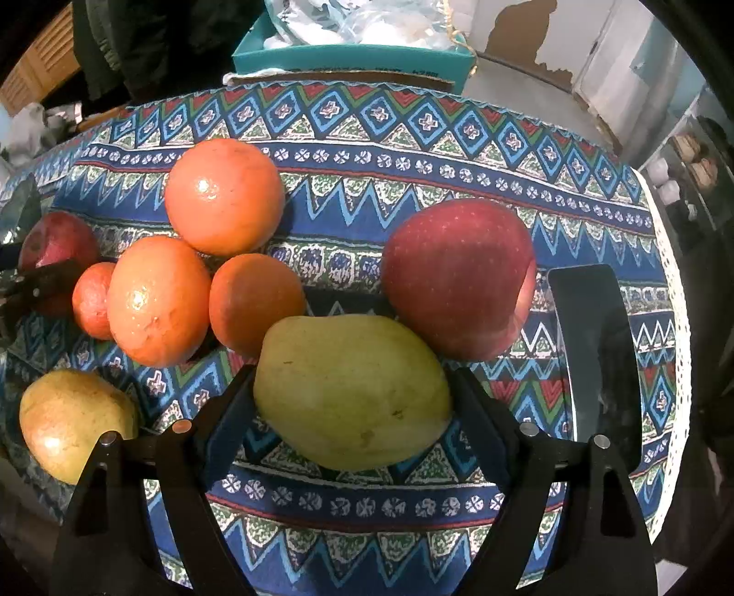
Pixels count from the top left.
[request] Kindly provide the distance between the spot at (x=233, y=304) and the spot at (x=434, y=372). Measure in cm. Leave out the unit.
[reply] 8.2
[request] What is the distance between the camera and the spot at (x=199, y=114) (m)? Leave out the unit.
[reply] 0.178
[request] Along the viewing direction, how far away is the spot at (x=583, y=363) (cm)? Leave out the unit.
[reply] 12.7
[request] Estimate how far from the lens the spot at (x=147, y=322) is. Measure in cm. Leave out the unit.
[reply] 8.8
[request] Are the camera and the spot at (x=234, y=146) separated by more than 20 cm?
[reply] no
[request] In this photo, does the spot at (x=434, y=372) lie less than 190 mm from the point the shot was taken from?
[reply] yes
